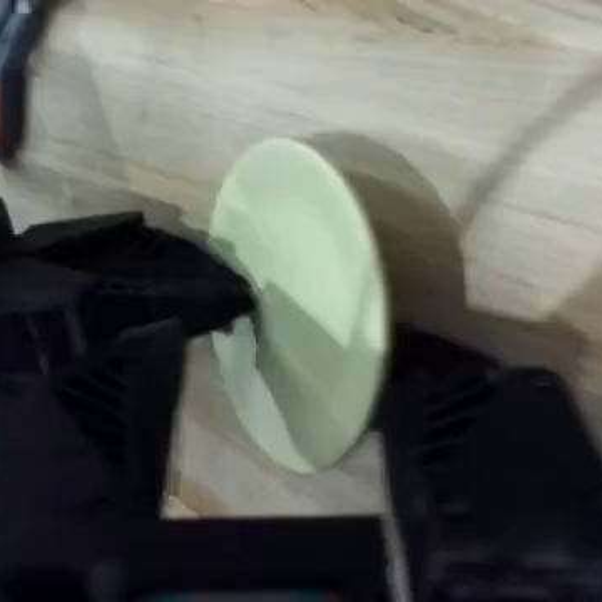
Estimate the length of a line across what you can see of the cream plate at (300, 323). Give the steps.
Actual size ≈ 11.1 cm
Opposite edges: (298, 140), (304, 471)
Apparent size = √((304 - 298)² + (471 - 140)²) = 331 px
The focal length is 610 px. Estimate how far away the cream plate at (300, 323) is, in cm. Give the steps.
Distance from the camera = focal length × actual size / apparent size = 610 × 11.1 / 331 = 20.5 cm
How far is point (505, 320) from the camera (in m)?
0.19
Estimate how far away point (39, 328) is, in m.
0.20
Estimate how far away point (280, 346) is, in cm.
22.2
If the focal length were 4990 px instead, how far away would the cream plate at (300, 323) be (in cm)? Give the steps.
Distance from the camera = focal length × actual size / apparent size = 4990 × 11.1 / 331 = 167.3 cm
